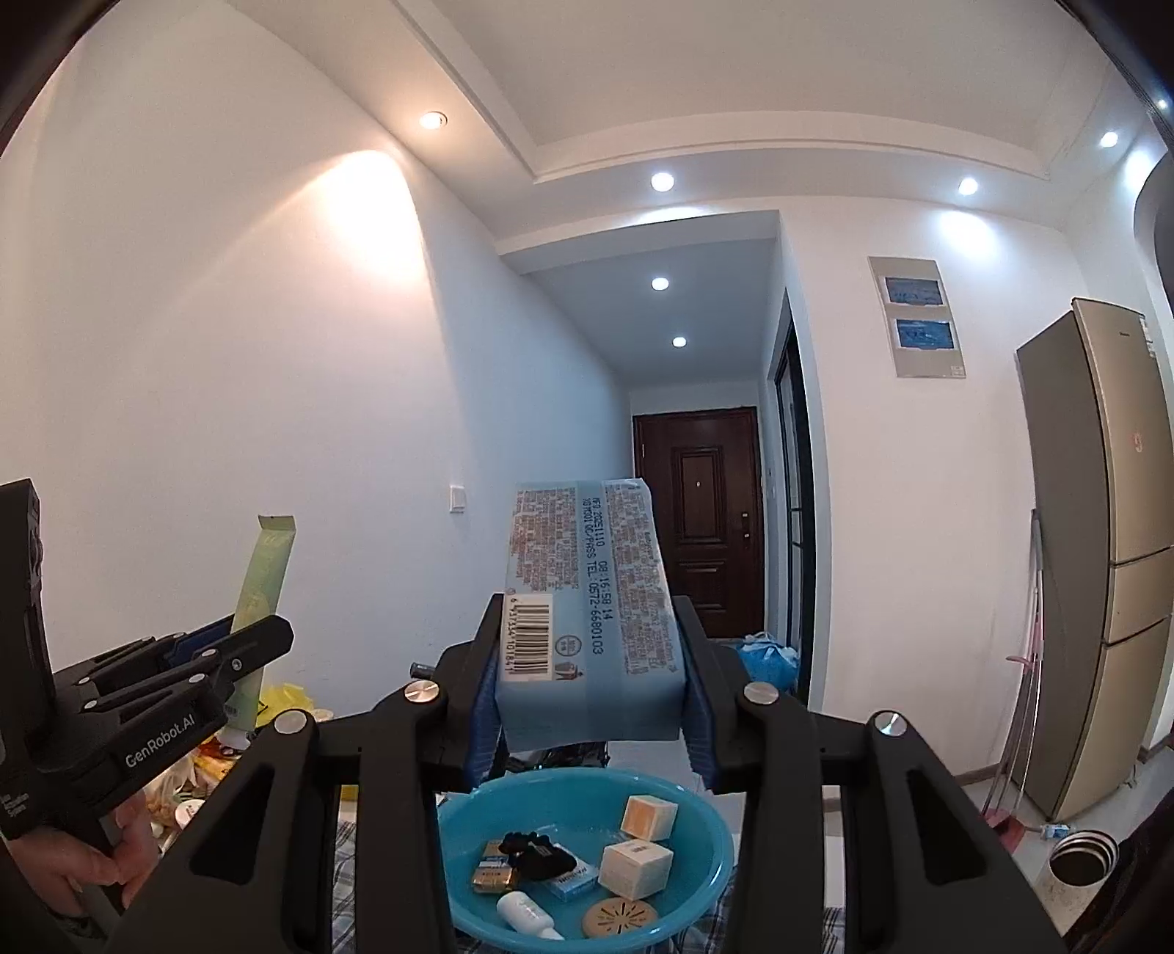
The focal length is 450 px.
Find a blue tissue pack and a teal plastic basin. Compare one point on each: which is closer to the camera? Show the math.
Blue tissue pack: pixel (591, 624), depth ≈ 9.5 cm
Teal plastic basin: pixel (697, 814), depth ≈ 42.6 cm
Compare the depths: 9.5 < 42.6
Closer to the camera: blue tissue pack
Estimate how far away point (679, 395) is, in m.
4.204
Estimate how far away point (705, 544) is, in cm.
404.8
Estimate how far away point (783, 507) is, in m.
3.077
